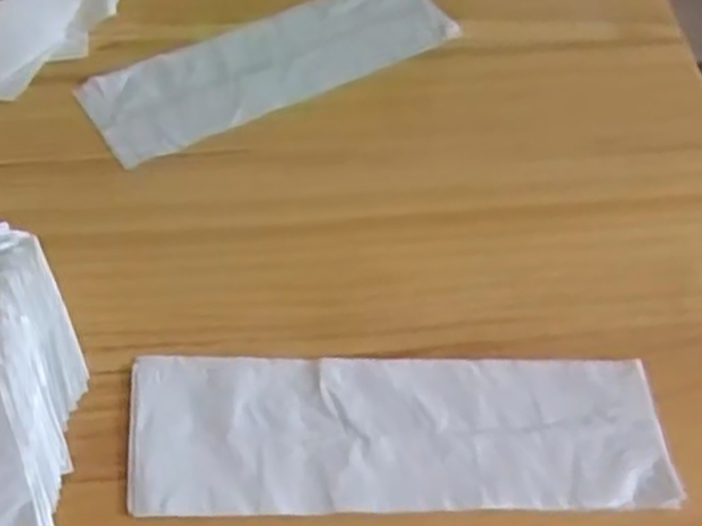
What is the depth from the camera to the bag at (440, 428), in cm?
43.9
